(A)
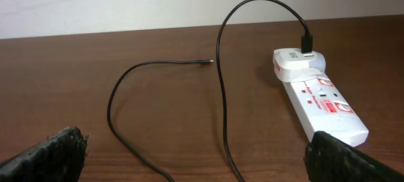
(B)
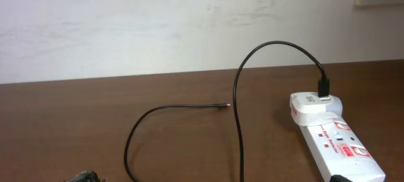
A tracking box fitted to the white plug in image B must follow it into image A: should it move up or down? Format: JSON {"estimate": "up"}
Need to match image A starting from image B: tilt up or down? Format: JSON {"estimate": "down"}
